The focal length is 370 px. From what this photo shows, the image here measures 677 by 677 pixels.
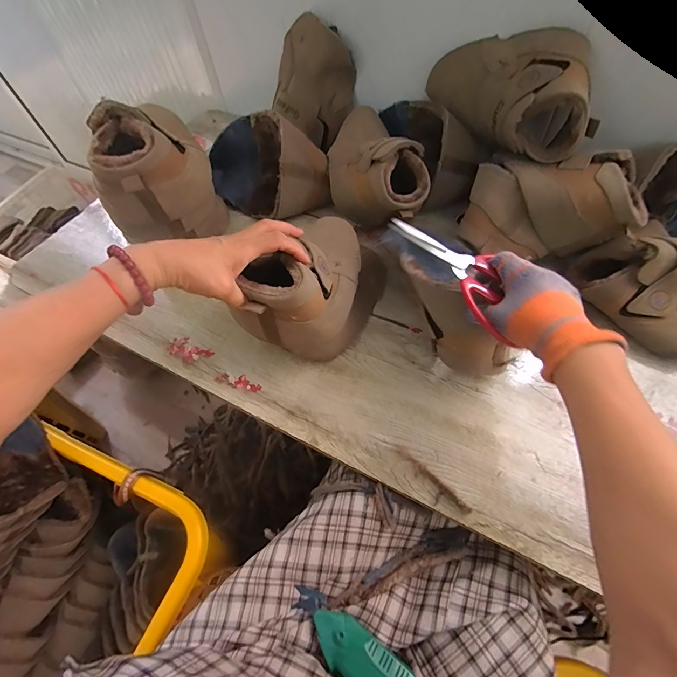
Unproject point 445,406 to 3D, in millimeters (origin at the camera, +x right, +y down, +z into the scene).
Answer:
(140, 89, 479)

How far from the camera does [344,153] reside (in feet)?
2.21

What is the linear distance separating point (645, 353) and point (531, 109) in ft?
1.20

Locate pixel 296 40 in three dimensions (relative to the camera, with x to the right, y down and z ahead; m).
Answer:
(-0.077, -0.543, 0.667)

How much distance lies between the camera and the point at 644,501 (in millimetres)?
234

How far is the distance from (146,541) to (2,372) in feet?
1.74

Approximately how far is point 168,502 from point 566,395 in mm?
567

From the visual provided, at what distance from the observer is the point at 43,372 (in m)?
0.28

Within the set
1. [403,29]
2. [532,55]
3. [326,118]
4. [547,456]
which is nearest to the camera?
[547,456]

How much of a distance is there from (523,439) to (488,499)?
0.287ft

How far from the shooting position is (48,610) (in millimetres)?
698

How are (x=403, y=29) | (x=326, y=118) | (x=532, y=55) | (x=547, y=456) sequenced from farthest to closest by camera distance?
(x=326, y=118) → (x=403, y=29) → (x=532, y=55) → (x=547, y=456)

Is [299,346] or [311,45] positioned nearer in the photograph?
[299,346]

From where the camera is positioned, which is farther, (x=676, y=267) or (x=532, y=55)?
(x=532, y=55)

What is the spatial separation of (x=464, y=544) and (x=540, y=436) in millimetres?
162

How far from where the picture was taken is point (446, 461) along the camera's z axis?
44.6 cm

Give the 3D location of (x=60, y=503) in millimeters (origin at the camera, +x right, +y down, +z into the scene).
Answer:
(-525, 312, 691)

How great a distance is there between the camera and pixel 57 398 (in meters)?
1.06

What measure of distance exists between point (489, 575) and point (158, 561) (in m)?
0.55

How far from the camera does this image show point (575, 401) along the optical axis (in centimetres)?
28.9

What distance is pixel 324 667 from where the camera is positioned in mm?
373

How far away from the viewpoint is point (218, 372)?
0.53m

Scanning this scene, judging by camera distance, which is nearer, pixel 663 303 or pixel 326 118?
pixel 663 303
